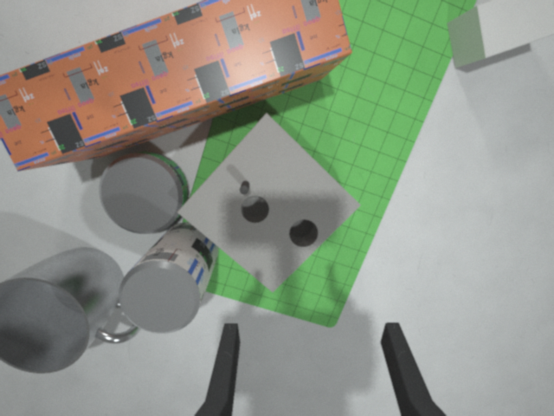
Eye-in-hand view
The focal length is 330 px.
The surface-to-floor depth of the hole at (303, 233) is 31 mm.
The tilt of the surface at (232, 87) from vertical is 90 deg.
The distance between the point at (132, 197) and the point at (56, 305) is 174 mm.
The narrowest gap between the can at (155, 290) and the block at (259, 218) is 12 mm.
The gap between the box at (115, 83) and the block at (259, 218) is 16 mm.
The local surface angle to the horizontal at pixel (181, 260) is 90 deg.
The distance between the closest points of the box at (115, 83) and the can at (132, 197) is 8 mm.
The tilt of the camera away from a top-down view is 14 deg.
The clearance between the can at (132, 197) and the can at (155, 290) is 4 mm.
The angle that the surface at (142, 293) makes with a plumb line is 90 deg.
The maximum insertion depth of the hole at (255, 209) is 24 mm.
